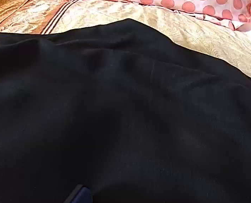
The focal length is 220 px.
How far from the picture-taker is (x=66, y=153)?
12.8 centimetres

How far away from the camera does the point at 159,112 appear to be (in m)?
0.16

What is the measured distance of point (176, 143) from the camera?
0.474 feet

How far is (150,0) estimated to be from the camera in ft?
1.39

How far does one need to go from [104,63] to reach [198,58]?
0.324 feet

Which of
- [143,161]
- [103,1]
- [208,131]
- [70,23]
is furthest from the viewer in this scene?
[103,1]

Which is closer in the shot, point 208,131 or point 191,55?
point 208,131

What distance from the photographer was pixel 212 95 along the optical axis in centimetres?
17.5

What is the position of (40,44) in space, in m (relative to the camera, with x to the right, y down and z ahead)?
(-0.085, -0.055, 0.196)

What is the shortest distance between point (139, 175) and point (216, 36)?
0.33 meters

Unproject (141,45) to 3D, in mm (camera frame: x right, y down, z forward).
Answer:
(15, -58, 221)

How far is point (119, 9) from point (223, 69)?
248 millimetres

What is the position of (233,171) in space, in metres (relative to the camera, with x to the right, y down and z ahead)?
(0.072, 0.048, 0.129)

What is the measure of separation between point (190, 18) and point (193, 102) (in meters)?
0.31

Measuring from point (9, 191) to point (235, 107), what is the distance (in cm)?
17.9

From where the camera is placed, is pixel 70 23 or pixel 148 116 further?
pixel 70 23

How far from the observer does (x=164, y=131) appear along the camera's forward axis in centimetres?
15.1

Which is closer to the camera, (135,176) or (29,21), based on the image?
(135,176)

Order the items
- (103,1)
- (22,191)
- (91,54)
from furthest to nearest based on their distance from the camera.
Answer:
(103,1), (91,54), (22,191)

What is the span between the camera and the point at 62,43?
211 millimetres

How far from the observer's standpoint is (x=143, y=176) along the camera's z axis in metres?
0.12

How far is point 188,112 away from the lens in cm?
16.5

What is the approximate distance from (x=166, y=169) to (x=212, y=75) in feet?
0.37
